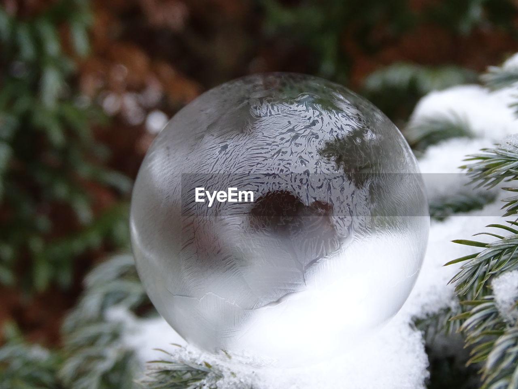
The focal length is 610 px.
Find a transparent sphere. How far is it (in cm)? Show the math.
Location: (290, 227)
Edge pixels: (136, 266), (418, 175)
Span in the image = sqrt((418 - 136)^2 + (266 - 175)^2) = 296 px
Real span: about 7.9 cm
Depth = focal length * real span / span in the image = 610 * 7.9 / 296 = 16.3 cm
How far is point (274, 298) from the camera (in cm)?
15.7
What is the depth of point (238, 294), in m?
0.159
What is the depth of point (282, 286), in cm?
15.7
